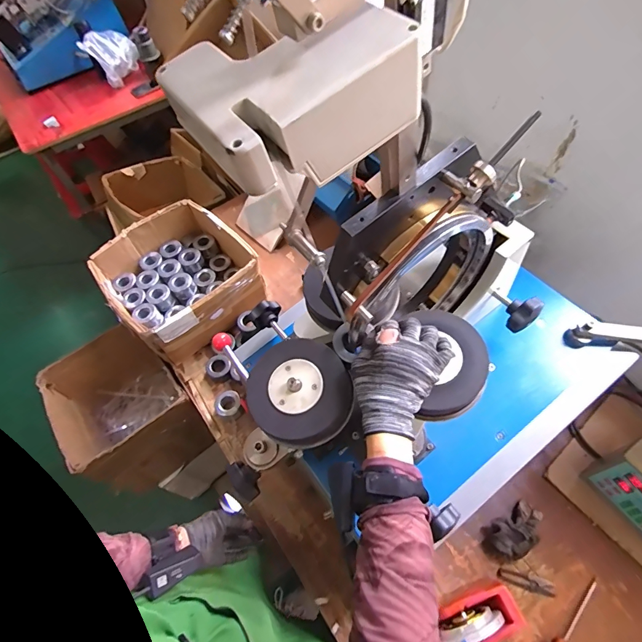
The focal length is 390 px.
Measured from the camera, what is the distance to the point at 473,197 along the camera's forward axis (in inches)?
15.90

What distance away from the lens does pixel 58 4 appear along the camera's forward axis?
1.66m

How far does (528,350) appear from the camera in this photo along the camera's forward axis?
27.46 inches

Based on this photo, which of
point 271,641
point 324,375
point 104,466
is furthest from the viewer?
point 104,466

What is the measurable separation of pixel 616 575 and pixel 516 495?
0.649ft

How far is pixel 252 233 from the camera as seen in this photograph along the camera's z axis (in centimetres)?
118.8

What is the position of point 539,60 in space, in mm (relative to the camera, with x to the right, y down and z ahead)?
(396, -472, 704)

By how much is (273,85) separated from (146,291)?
92.0 cm

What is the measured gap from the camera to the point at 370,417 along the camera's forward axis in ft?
1.41

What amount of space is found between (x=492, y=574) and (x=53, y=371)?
1097 millimetres

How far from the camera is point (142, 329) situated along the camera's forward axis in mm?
855

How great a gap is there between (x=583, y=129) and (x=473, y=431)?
58.5 centimetres

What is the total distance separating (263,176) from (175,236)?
963mm

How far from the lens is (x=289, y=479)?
0.84m

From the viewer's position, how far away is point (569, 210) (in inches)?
31.09

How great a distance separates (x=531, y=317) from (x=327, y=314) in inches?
12.36

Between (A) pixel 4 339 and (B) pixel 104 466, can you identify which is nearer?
(B) pixel 104 466

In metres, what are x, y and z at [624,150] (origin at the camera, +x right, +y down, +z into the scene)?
(0.527, -0.295, 0.675)

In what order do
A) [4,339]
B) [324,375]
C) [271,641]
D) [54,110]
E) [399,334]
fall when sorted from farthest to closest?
[4,339], [54,110], [271,641], [324,375], [399,334]

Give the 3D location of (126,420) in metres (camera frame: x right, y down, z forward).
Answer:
(-0.573, 0.293, 1.148)

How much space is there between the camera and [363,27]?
22.6cm

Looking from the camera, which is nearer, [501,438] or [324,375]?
[324,375]

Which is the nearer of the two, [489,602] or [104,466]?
[489,602]
